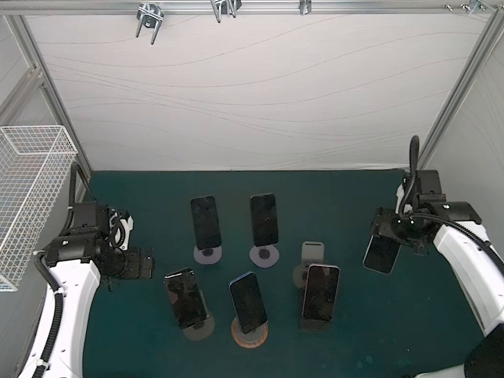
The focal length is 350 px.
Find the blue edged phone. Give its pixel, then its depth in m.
(245, 294), 0.791 m
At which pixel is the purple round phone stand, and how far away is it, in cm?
(264, 256), 102.3 cm
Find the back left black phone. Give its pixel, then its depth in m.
(206, 225), 0.960 m
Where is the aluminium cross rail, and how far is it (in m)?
(484, 3), 0.770 m
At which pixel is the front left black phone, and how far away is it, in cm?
(193, 307), 85.0 cm
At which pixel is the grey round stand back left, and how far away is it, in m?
(212, 256), 1.025 m
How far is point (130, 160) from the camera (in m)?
1.234
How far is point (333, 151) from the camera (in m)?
1.214
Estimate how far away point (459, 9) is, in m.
0.817
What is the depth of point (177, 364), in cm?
82.5
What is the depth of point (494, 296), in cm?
46.4
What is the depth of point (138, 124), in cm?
113.0
